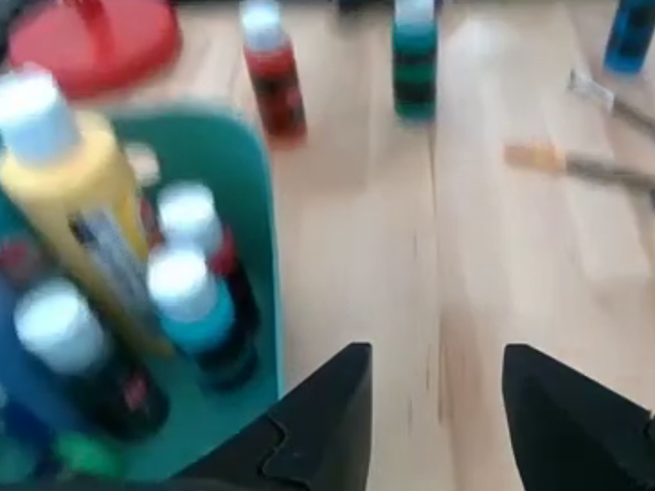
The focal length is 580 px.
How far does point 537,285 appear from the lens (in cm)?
34.8

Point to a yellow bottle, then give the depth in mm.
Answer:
[78,187], 244 mm

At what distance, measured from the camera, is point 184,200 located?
28.1cm

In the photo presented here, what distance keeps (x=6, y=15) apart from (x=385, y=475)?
0.57 m

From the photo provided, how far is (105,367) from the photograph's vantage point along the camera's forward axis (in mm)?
269

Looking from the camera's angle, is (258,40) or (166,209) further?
(258,40)

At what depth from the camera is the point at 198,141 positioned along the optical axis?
0.994 ft

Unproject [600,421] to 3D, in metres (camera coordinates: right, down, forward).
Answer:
(0.034, 0.022, 0.068)

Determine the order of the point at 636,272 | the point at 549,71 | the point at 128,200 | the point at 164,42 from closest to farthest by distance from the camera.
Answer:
the point at 128,200
the point at 636,272
the point at 549,71
the point at 164,42

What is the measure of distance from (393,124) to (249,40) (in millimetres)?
126

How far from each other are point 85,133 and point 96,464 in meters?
0.15

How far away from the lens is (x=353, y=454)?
3.30 inches

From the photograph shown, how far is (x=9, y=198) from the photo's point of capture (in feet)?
0.82

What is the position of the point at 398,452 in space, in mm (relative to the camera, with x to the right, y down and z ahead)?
(37, 107, 293)

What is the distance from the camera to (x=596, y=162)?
409 mm

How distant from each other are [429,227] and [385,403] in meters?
0.13

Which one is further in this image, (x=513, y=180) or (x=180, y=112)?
(x=513, y=180)

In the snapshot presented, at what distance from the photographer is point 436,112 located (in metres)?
0.47
